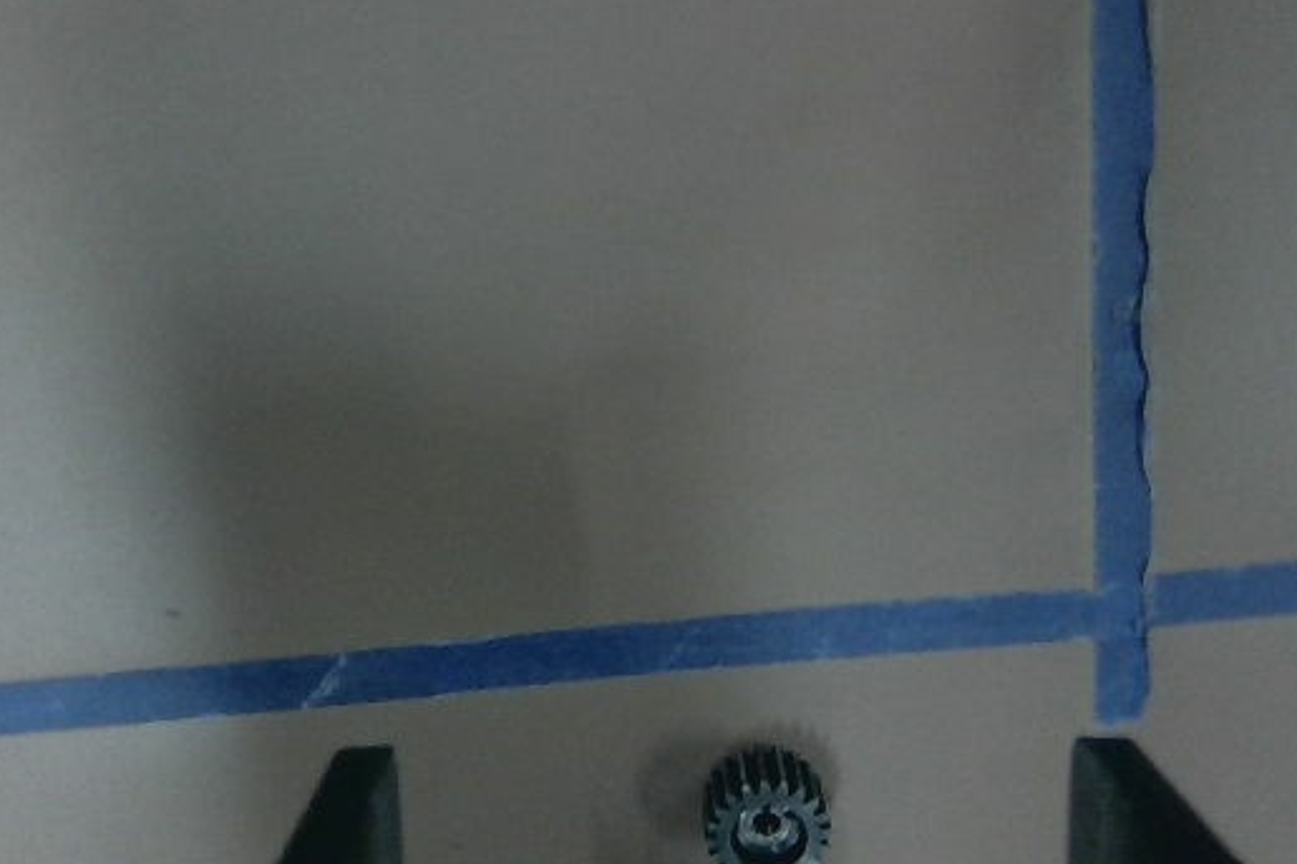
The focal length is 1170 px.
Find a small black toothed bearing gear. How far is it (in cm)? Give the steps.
Location: (766, 822)
Edges: (703, 816), (827, 816)
Apparent size = 827 - 703 = 124 px
Physical size ≈ 2.2 cm
Depth = focal length · physical size / apparent size = 1170 · 2.2 / 124 = 20.8 cm
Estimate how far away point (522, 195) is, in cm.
18.8
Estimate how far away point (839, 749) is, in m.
0.21
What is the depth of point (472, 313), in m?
0.19
